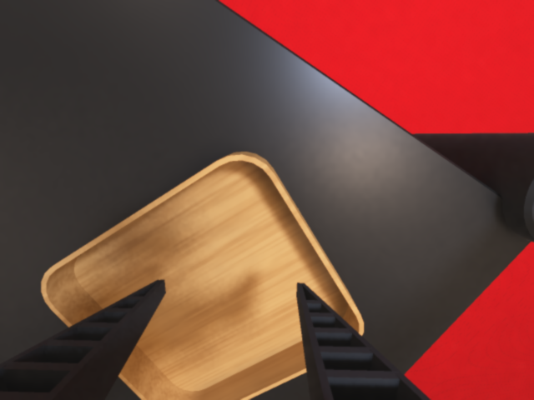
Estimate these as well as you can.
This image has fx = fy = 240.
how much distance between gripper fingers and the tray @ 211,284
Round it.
~0.08 metres
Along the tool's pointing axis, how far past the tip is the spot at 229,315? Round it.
~0.07 metres
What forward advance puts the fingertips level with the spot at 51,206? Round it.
~0.06 metres
